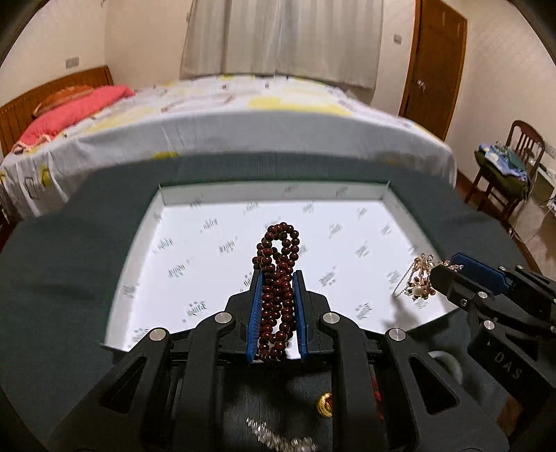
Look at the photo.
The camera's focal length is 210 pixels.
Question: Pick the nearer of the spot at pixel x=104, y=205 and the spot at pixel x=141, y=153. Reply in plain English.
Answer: The nearer one is the spot at pixel x=104, y=205.

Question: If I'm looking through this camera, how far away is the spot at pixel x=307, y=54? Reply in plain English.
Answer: About 128.0 centimeters.

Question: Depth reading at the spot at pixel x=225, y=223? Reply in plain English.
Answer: Estimated at 24.6 centimeters.

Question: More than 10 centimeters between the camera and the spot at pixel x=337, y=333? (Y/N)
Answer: N

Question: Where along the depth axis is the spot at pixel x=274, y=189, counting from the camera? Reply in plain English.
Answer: The camera is 27.4 centimeters from the spot at pixel x=274, y=189.

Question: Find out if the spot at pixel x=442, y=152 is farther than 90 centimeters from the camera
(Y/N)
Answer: N

